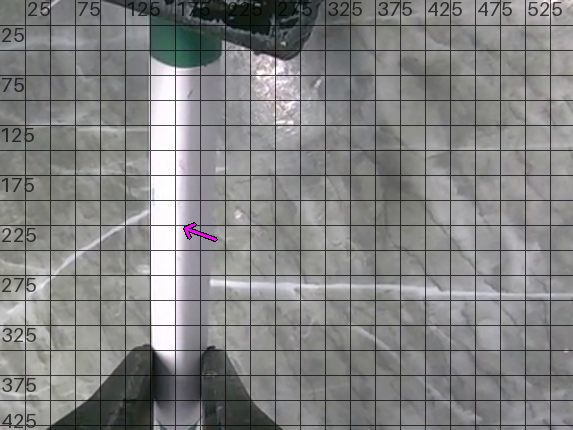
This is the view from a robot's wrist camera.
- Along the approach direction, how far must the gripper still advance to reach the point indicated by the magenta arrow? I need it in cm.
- 0.7cm.
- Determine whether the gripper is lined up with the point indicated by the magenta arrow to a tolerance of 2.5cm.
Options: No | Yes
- No
